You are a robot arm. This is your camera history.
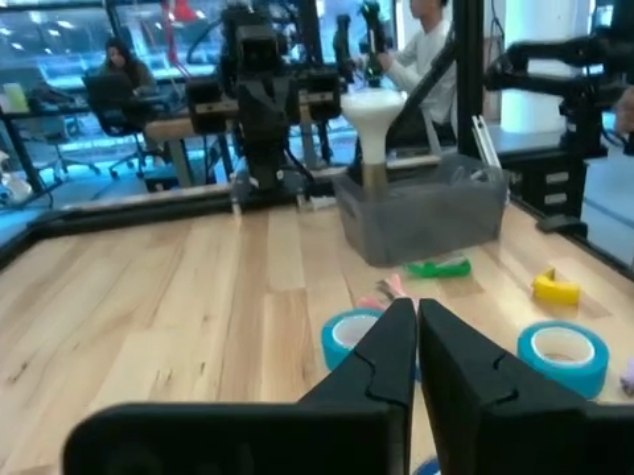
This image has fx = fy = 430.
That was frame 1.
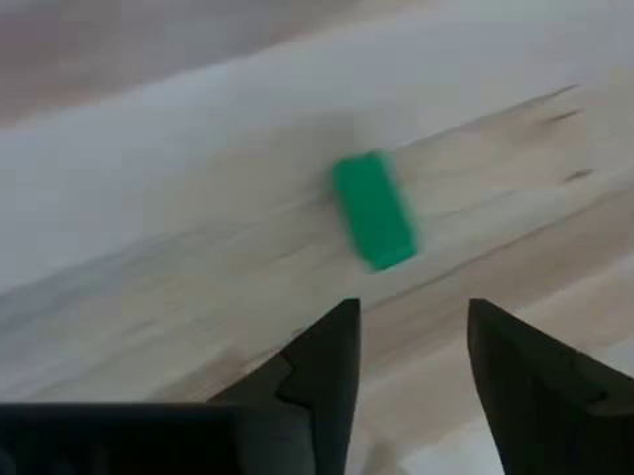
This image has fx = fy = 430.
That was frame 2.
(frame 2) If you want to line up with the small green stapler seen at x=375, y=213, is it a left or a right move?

Left.

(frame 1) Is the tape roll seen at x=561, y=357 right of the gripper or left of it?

Right.

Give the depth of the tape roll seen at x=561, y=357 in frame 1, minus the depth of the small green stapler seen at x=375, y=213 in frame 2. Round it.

16 cm.

